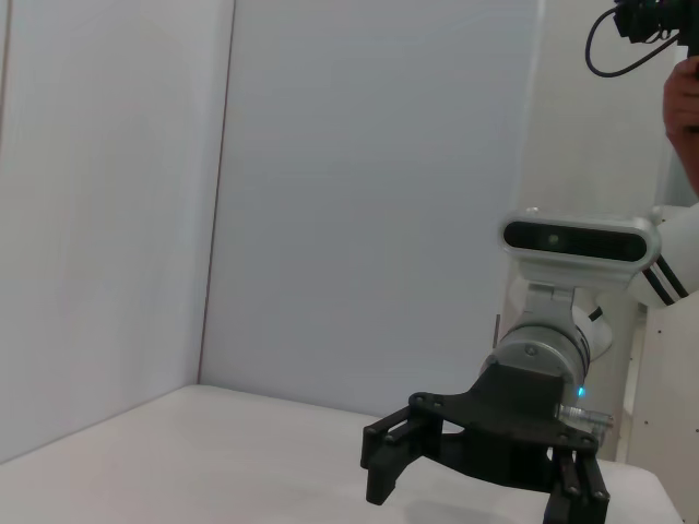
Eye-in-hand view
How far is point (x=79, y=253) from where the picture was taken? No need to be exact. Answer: Seen from the camera, point (x=79, y=253) lies at a depth of 25 in.
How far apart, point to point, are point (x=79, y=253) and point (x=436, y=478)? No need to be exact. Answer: The distance separating point (x=79, y=253) and point (x=436, y=478) is roughly 16 in.
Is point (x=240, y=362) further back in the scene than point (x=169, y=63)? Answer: Yes.
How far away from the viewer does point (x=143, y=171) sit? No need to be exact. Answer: Point (x=143, y=171) sits 28 in from the camera.
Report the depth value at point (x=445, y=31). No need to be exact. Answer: From the viewpoint of this photo, point (x=445, y=31) is 31 in away.
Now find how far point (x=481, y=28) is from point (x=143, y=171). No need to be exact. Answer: Point (x=143, y=171) and point (x=481, y=28) sit about 16 in from each other.
